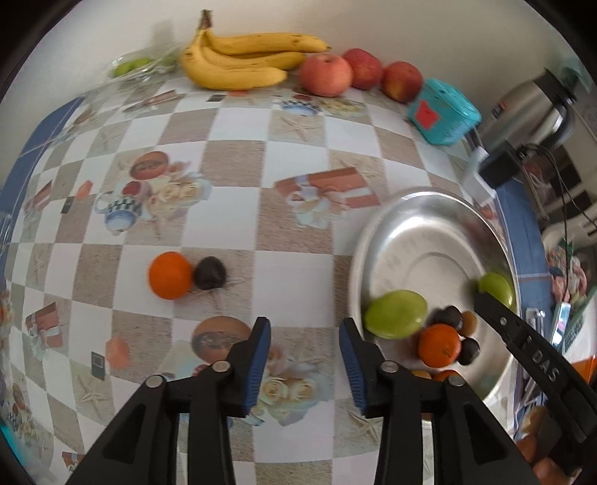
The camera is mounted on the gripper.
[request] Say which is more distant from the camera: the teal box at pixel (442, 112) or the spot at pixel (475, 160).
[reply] The spot at pixel (475, 160).
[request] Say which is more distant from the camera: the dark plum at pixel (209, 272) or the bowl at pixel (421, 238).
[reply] The bowl.
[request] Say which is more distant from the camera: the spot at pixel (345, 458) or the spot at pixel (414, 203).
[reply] The spot at pixel (414, 203).
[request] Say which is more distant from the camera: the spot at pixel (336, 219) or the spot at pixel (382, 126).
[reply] The spot at pixel (382, 126).
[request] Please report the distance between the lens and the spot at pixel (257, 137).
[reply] Approximately 21.6 cm.
